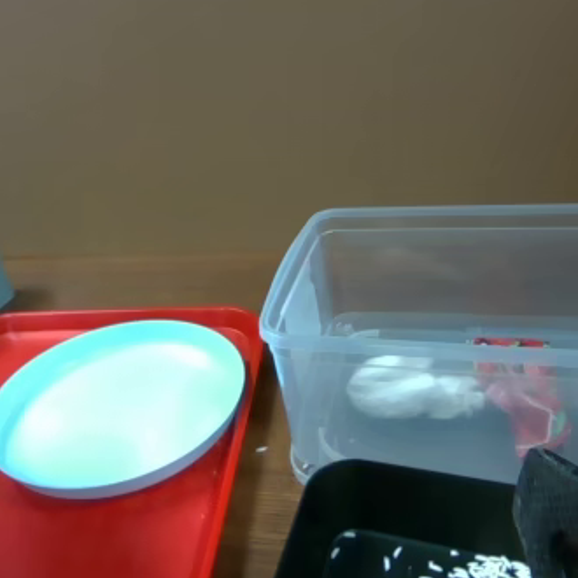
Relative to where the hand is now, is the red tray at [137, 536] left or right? left
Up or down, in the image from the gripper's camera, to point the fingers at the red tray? down
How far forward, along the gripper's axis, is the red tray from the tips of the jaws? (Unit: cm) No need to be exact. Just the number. 15
